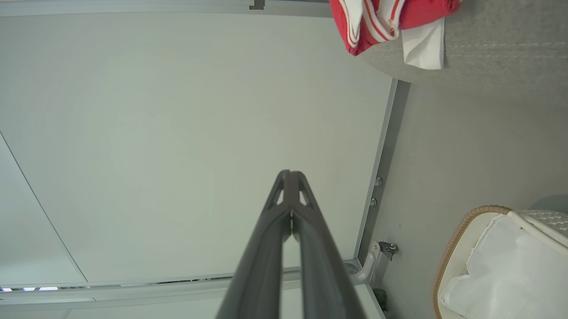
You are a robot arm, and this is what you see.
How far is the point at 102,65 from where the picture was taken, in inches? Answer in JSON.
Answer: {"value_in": 21.7}
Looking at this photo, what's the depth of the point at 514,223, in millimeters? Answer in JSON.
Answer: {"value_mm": 322}
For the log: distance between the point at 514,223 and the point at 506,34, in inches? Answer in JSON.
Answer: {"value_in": 13.3}
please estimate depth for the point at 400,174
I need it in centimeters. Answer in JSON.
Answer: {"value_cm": 75.6}
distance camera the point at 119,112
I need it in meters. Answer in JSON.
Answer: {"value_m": 0.606}
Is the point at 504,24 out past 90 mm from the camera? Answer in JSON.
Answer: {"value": true}
